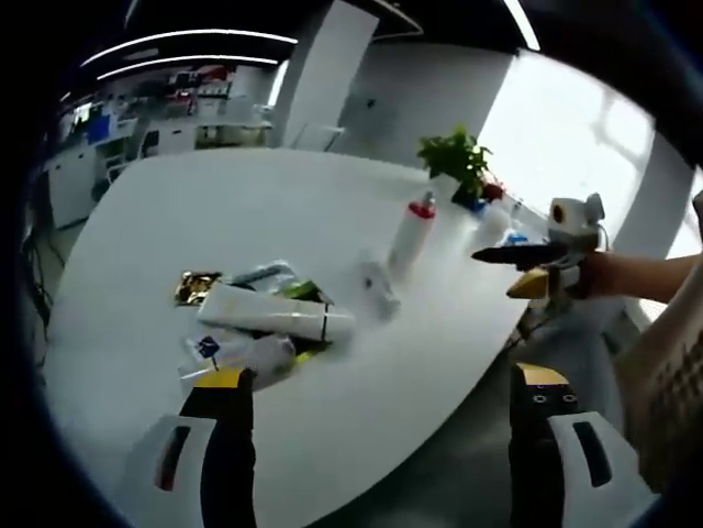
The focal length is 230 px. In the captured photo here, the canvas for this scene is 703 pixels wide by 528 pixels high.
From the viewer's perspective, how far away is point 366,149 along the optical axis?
3.019 m

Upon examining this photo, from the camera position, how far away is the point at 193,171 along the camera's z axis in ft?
1.740

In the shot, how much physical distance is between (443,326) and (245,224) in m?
0.404

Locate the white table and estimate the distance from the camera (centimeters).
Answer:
(220, 210), 40.5 centimeters

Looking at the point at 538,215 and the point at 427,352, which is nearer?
the point at 427,352

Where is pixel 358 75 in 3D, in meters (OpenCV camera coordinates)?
(-0.234, -2.975, 2.618)

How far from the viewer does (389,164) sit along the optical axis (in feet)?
4.778

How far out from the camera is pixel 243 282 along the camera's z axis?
0.936 feet

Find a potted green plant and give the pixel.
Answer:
(459, 167)

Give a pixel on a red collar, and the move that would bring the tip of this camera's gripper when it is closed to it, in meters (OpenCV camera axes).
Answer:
[421, 209], offset (0.077, -0.146, 0.227)

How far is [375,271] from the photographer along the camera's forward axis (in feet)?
1.184

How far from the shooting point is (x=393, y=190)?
0.894 meters

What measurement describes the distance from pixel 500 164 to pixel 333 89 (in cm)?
213.0

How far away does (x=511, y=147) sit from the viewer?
184.6 centimetres

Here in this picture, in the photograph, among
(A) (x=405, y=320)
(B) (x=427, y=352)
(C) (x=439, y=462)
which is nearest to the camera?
(C) (x=439, y=462)

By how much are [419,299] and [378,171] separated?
0.955 metres

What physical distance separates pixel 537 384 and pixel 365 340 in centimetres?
23.0

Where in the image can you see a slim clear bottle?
[380,293]

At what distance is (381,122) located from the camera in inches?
107.22

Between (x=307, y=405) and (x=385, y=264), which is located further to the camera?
(x=385, y=264)

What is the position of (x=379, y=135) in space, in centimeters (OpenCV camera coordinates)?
(7.7, -184.9, 281.9)

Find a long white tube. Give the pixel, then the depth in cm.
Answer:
[276,317], 23.6 cm
